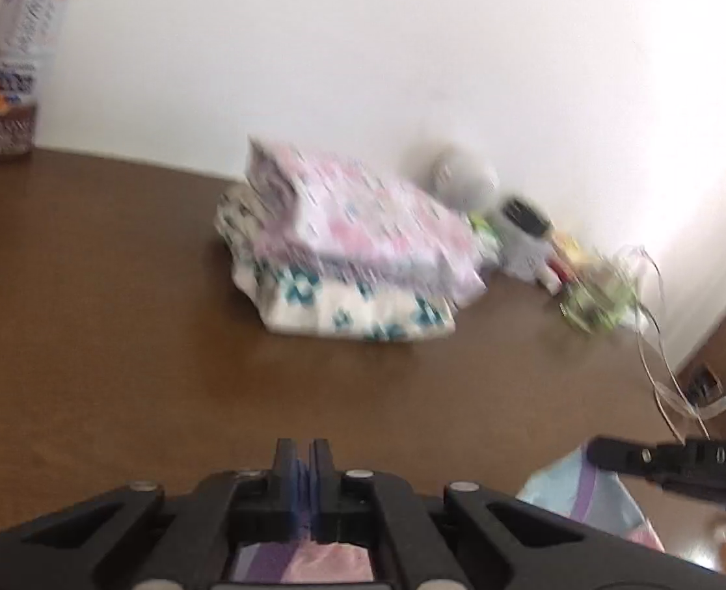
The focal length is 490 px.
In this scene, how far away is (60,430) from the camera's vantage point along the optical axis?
0.610ft

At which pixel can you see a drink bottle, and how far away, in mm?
(21, 55), 287 mm

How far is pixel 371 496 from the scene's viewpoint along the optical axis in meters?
0.09

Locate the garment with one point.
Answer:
(581,491)

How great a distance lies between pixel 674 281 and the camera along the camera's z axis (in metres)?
1.17

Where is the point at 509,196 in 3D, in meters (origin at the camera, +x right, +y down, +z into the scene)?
(0.230, -0.154, 0.721)

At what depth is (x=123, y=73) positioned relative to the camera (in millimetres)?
395

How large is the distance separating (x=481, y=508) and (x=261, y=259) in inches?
10.09

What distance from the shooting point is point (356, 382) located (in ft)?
1.06

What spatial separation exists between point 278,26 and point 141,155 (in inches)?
7.72

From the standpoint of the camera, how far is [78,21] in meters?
0.34

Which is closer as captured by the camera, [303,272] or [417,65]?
[303,272]

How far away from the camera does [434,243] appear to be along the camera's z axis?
1.145ft

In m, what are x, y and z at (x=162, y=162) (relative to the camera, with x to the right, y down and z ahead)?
(-0.209, -0.144, 0.470)

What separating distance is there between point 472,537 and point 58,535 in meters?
0.07

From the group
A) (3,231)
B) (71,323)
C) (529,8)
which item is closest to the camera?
(71,323)

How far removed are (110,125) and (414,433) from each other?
40.4cm

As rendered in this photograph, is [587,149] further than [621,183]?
No

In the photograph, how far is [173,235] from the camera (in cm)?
36.2
